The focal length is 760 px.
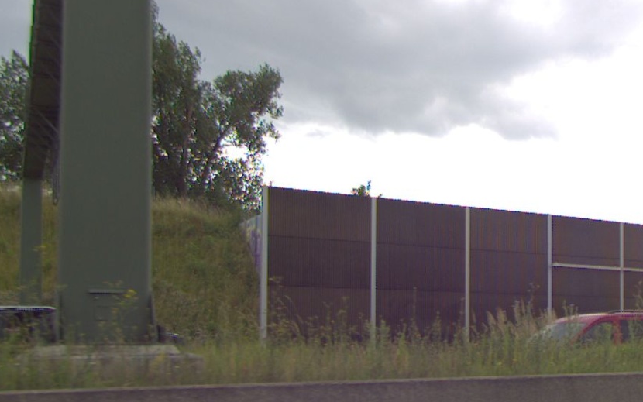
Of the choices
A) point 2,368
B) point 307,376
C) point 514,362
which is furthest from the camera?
point 514,362

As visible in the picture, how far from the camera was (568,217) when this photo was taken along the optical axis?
128 ft

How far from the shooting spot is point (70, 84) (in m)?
7.47

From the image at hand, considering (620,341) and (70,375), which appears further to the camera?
(620,341)

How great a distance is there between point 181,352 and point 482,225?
32031mm

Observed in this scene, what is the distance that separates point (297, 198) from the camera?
3358 centimetres

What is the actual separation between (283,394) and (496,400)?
1927mm

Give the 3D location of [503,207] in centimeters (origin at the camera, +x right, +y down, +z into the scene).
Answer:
(903, 25, 3740)

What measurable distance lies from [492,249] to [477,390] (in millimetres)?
31424

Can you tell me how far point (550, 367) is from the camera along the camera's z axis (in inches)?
274

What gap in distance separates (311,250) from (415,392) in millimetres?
27439

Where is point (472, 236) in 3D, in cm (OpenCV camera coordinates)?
(736, 162, 3670)

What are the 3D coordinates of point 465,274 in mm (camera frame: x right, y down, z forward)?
(6962, 3338, 36241)

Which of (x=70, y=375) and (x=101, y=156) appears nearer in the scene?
(x=70, y=375)

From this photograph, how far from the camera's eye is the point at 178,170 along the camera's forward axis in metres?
77.0

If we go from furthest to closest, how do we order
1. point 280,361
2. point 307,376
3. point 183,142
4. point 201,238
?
point 183,142 > point 201,238 > point 280,361 > point 307,376

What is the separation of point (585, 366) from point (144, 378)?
407cm

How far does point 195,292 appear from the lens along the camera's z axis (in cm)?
3641

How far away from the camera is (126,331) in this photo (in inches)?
283

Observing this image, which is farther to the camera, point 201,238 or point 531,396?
point 201,238

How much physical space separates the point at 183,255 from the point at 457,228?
13776 millimetres

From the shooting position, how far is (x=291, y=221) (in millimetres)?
33340

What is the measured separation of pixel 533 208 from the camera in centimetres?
3815
